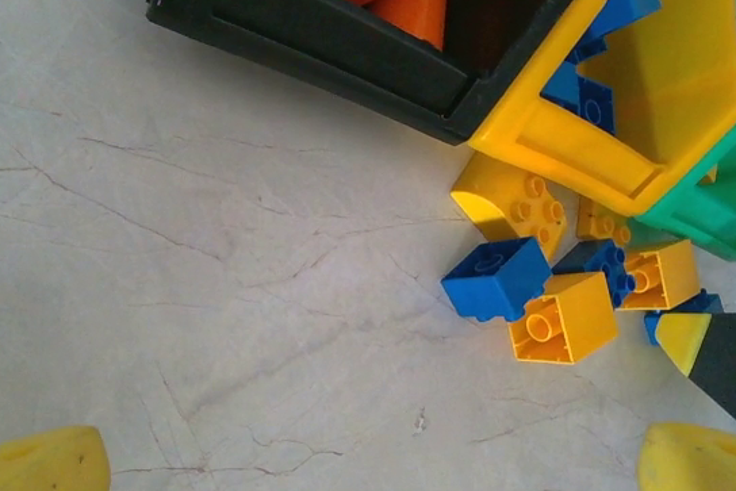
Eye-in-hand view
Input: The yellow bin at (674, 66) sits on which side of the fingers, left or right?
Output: right
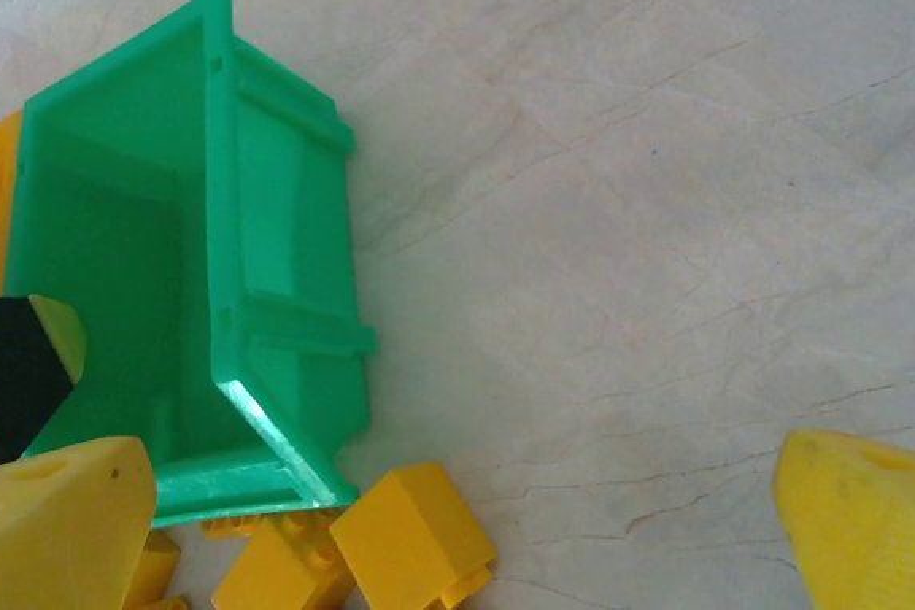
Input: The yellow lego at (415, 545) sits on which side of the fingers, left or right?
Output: left
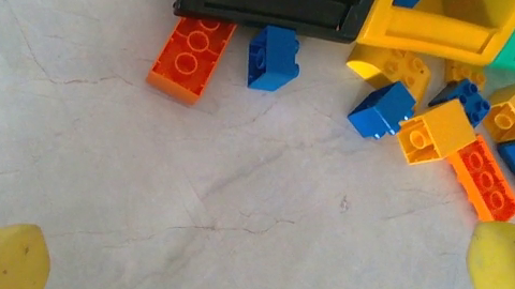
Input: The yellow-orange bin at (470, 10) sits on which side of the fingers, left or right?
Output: right
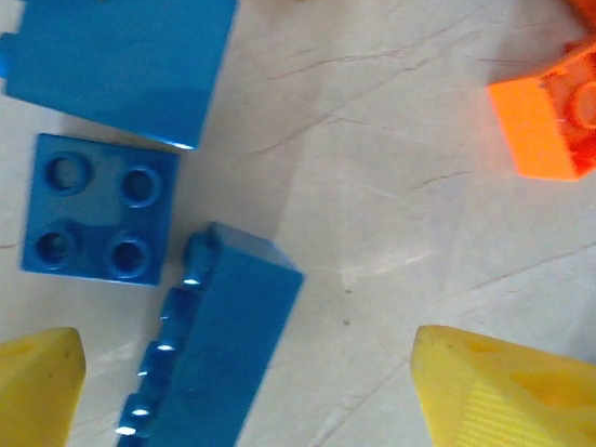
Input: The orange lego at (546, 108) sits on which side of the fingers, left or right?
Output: right
